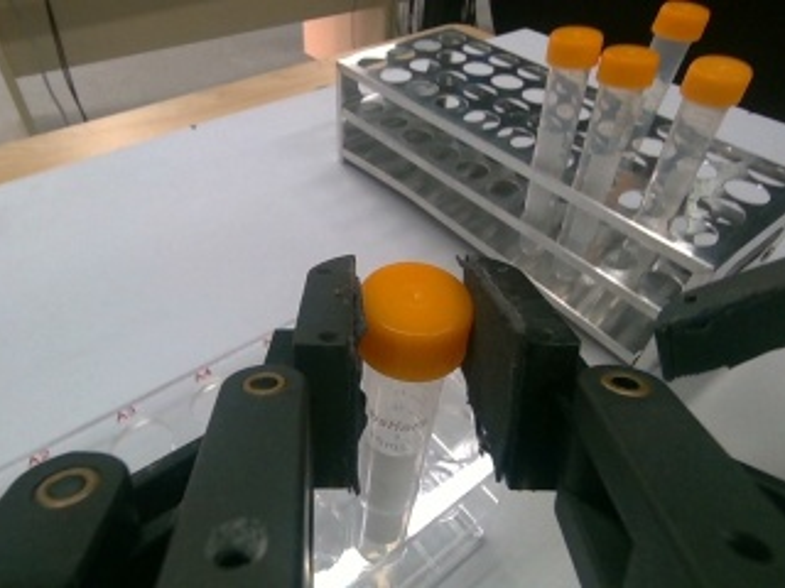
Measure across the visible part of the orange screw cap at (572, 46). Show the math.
Actual size ≈ 2.0 cm
Edges: (548, 46), (599, 46)
Size in pixels = 599 − 548 = 51 px
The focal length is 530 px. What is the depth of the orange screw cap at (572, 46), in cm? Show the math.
Depth = focal length × actual size / size in pixels = 530 × 2.0 / 51 = 20.8 cm
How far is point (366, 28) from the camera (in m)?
1.768
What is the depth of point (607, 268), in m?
0.240
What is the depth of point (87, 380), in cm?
24.7
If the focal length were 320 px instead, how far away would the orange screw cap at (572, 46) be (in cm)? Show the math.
Depth = focal length × actual size / size in pixels = 320 × 2.0 / 51 = 12.5 cm
